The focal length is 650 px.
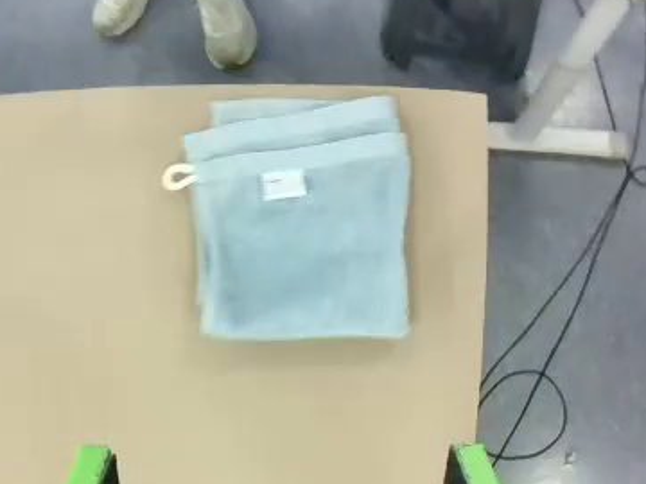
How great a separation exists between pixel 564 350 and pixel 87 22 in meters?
1.422

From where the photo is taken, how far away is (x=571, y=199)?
139.9 centimetres

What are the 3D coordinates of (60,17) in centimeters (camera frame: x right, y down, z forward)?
(-69.0, -62.2, 158.1)

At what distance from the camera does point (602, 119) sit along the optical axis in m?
1.420

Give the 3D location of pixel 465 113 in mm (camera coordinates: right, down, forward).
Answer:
(123, -110, 542)

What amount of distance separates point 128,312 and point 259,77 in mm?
1067

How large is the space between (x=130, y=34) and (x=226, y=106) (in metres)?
1.153

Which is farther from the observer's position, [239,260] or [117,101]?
[117,101]

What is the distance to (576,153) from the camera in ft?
4.618

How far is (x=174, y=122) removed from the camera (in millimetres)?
558

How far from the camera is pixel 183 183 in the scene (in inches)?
21.37

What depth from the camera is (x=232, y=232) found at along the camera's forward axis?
51.8 centimetres

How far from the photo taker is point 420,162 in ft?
1.763

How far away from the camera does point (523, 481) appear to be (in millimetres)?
1317

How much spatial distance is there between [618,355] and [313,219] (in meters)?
1.102

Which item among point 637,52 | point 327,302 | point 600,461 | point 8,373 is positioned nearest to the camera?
point 327,302

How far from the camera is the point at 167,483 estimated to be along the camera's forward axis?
51.2 cm

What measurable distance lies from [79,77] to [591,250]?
130.2 centimetres

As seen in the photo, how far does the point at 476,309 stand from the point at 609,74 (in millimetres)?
1175

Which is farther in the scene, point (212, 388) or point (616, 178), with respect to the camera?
point (616, 178)

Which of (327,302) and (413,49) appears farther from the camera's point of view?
(413,49)

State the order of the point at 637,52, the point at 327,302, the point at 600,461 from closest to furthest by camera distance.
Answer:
the point at 327,302 → the point at 600,461 → the point at 637,52

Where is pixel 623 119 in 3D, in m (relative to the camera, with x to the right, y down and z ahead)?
(0.715, -0.301, 1.417)
